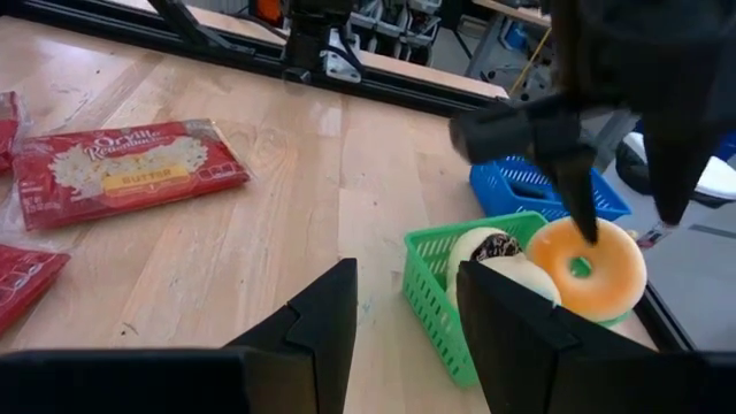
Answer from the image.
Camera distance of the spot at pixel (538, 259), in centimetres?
29.1 cm
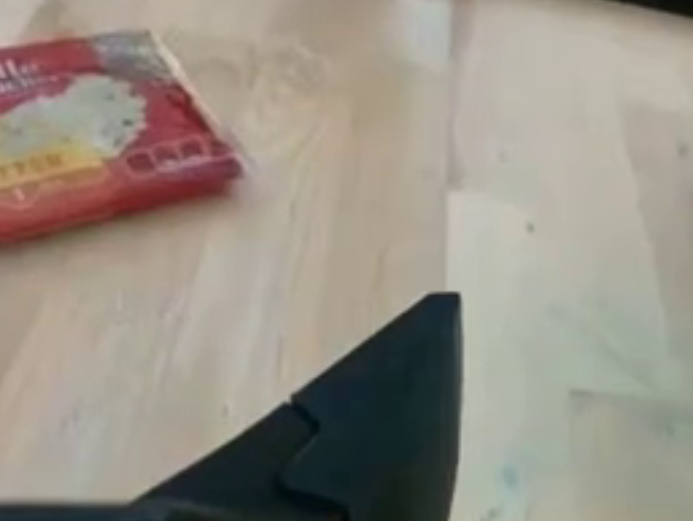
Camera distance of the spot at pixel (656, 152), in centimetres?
42.7 cm
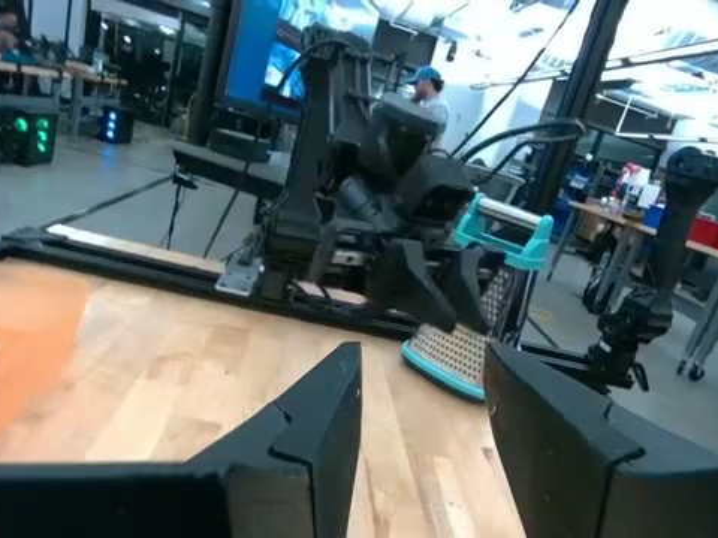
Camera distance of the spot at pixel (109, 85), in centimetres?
536.5 cm
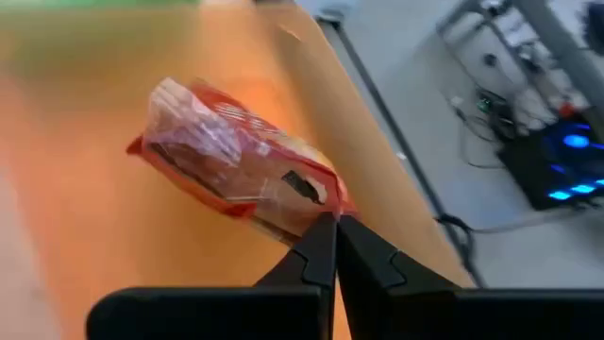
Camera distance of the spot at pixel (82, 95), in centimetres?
19.7 cm
